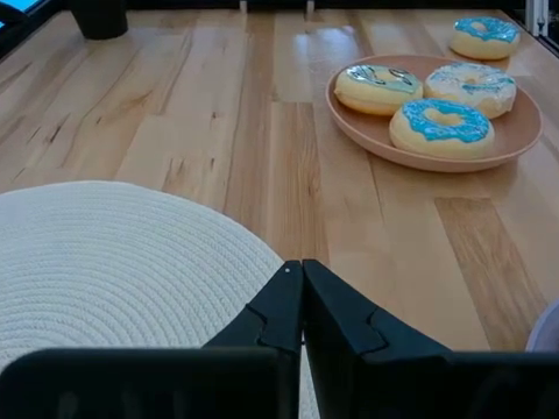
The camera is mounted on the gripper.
camera depth of the spot at pixel (345, 134) (metres):
0.364
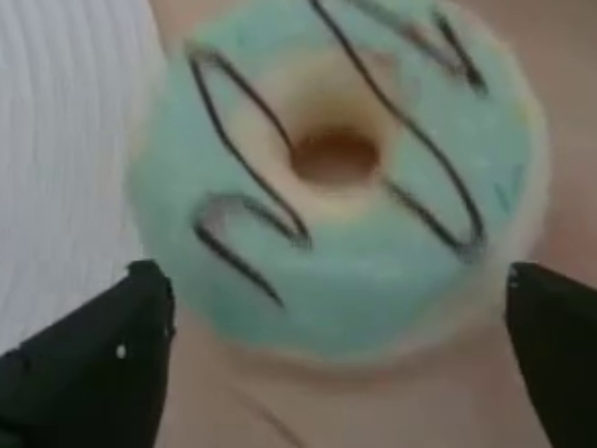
camera depth of the spot at pixel (47, 412) (metres):
0.062
